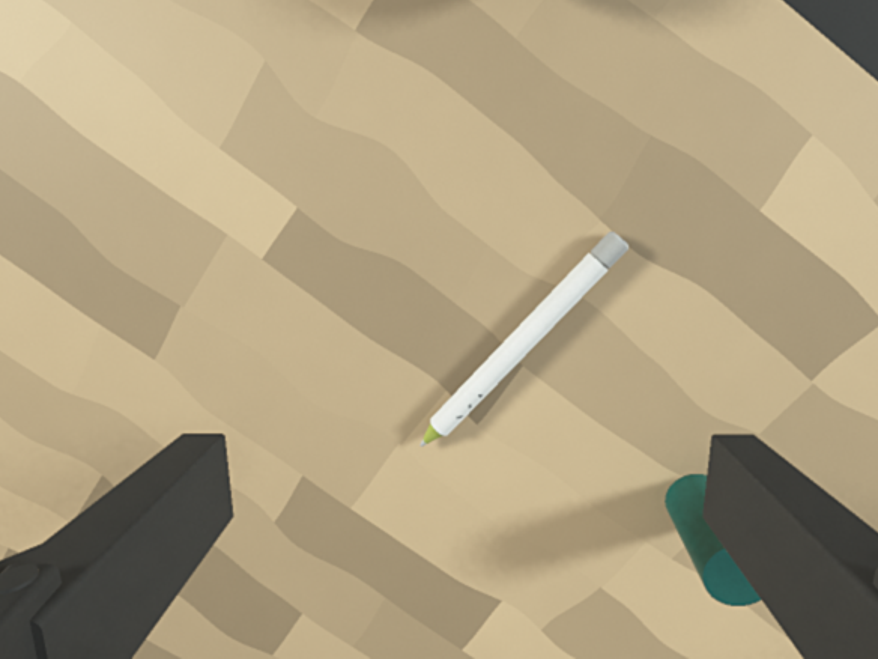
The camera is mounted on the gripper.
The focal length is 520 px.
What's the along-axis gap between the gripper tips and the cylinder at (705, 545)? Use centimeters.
5.5cm along the approach axis.
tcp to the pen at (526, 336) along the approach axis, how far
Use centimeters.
About 8.6cm.
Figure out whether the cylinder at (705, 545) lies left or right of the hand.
Right, as far as I can tell.
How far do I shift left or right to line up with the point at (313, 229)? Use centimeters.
6.0cm to the left to line up with the point at (313, 229).
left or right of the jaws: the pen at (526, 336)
Hmm, right.
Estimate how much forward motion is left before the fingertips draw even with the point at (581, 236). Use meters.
Still 0.093m.
